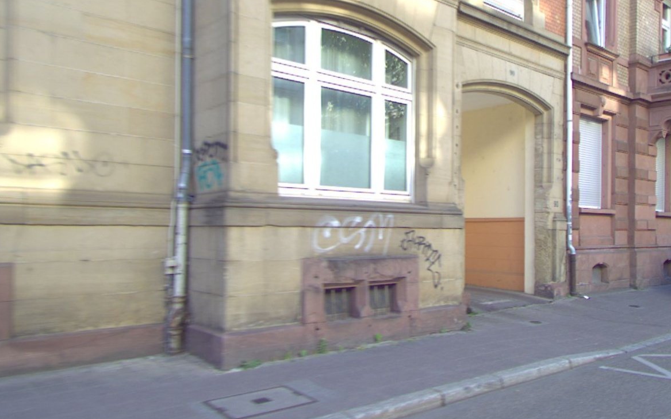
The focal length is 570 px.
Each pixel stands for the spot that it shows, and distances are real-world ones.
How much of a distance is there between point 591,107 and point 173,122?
9.91 m

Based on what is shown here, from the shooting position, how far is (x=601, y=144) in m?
13.4

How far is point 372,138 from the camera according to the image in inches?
300

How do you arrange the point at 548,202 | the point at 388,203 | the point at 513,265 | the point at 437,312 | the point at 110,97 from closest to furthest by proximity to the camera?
the point at 110,97 → the point at 388,203 → the point at 437,312 → the point at 548,202 → the point at 513,265

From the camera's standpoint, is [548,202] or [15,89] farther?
[548,202]

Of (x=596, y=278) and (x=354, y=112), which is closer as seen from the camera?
(x=354, y=112)

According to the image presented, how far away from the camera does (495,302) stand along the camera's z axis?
1050 cm

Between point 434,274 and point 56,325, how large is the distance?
4.60m

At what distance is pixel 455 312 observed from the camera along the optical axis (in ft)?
26.1

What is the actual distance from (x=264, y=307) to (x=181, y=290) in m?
1.03

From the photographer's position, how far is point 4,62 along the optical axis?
576cm

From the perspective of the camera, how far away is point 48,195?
5.78 metres

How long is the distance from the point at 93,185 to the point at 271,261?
6.58ft

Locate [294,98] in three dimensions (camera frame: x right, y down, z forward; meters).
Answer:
(-0.51, -1.34, 7.25)

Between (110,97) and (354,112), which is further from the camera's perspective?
(354,112)

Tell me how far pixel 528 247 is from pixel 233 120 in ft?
26.7

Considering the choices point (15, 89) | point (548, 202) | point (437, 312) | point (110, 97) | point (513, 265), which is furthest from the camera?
point (513, 265)

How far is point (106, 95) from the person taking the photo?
20.5ft

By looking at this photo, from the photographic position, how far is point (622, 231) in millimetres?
13506

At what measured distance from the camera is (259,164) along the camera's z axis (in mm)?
6170

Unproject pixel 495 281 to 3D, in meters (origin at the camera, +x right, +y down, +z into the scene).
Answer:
(3.66, 1.58, 12.86)

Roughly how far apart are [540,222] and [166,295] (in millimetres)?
8191

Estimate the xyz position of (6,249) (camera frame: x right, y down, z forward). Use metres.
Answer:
(-3.12, 0.37, 5.56)
